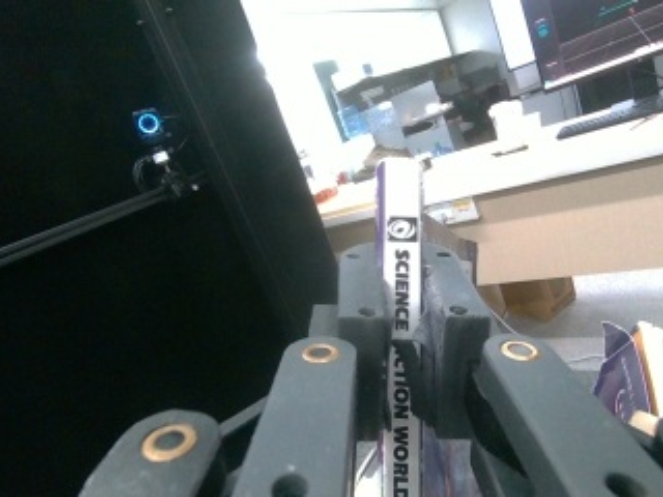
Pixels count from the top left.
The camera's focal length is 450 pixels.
What is the distance between the camera and the surface at (x=21, y=452)?
1.10 metres
Pick the farther one: the surface at (x=206, y=85) or the surface at (x=65, y=90).
The surface at (x=206, y=85)
Determine the distance from the surface at (x=92, y=36) to the surface at (x=606, y=295).
2.07 metres
Compute the depth of the surface at (x=191, y=235) in camera coordinates.
1.47 metres
How far is the surface at (x=206, y=85) to the surface at (x=191, y=235)?
0.47 metres
